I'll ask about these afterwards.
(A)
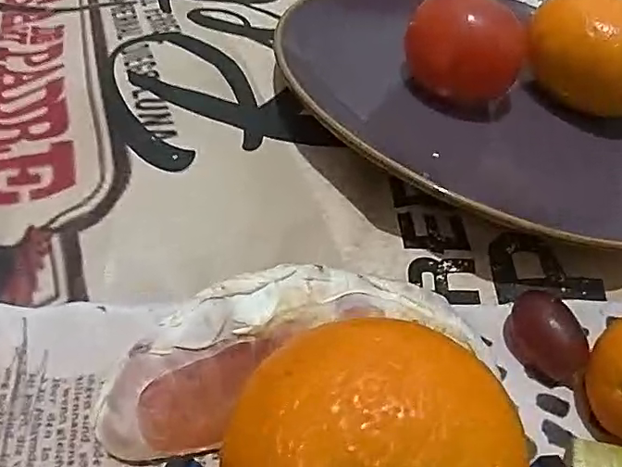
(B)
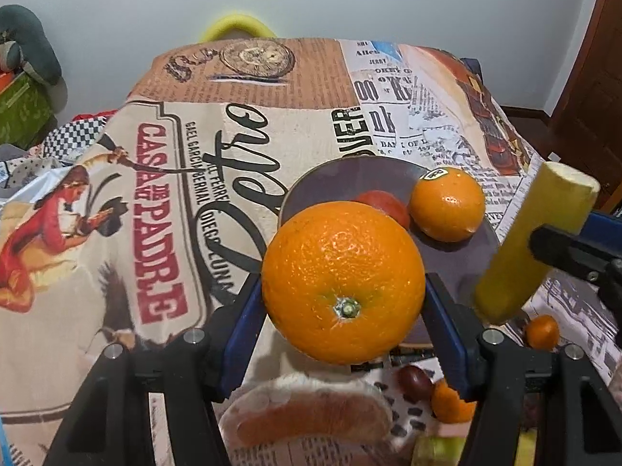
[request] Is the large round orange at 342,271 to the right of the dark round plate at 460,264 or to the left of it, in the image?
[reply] left
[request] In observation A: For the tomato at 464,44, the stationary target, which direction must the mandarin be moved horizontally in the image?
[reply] left
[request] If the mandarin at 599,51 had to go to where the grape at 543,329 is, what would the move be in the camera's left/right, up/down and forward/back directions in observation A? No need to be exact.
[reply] left by 5 cm; down by 12 cm; back by 5 cm
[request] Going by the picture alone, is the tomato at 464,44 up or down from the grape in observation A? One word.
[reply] up
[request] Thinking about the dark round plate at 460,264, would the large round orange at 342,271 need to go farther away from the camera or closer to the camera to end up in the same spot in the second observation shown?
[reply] farther
